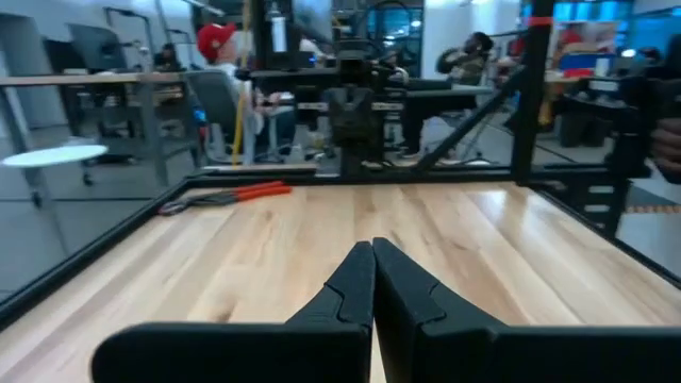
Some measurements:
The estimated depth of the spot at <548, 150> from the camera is 3726 mm.
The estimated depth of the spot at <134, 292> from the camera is 427 mm.
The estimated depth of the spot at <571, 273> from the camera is 433 mm.
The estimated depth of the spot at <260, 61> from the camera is 1099 mm.
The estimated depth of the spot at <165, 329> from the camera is 34 mm.
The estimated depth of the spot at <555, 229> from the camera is 547 mm.
